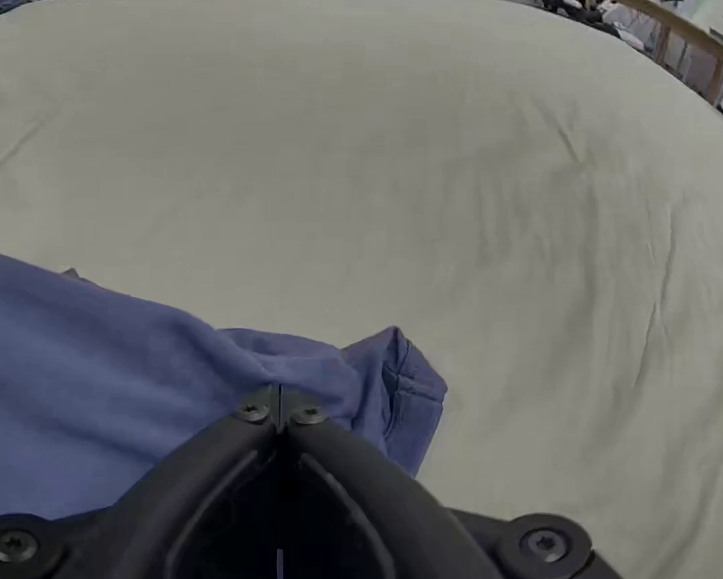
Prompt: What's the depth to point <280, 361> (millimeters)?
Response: 177mm

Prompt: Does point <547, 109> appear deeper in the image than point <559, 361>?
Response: Yes

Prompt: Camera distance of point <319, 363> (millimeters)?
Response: 181mm

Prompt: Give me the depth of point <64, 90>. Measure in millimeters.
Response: 238mm

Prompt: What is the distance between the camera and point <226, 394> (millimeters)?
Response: 170mm

